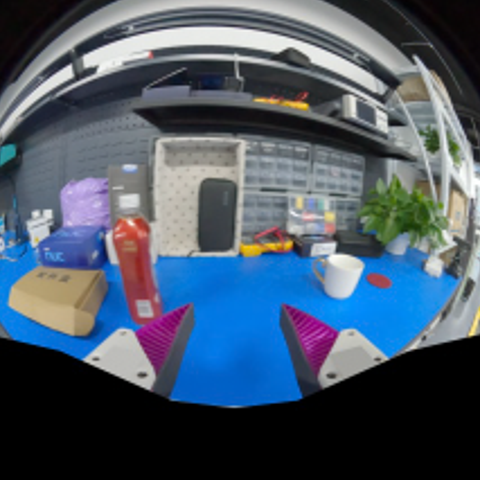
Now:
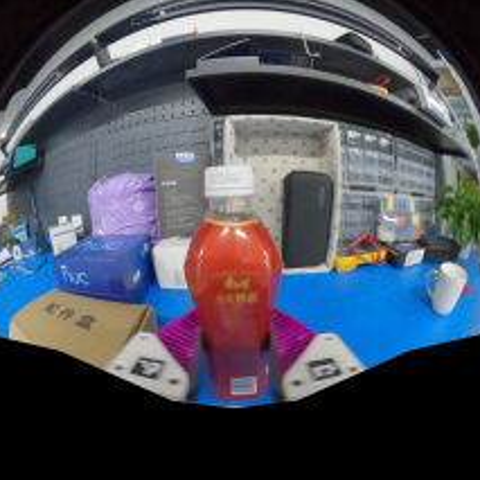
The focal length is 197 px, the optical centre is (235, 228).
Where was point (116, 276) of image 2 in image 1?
[82, 253]
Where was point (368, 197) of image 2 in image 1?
[278, 197]
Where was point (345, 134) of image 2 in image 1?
[260, 145]
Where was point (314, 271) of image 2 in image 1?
[223, 255]
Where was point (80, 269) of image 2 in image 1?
[58, 249]
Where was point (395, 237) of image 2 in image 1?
[304, 231]
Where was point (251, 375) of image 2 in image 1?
[144, 298]
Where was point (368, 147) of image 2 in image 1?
[282, 155]
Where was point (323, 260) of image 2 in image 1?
[231, 246]
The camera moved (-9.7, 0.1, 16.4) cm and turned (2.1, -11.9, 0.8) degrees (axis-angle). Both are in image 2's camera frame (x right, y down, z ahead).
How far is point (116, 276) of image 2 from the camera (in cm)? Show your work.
Same point in image 1: (82, 253)
Lens distortion: too large to triangulate
Depth by eye ≈ 27.6 cm
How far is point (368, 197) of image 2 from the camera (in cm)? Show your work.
Same point in image 1: (278, 197)
Lens distortion: too large to triangulate
Depth by eye ≈ 46.9 cm
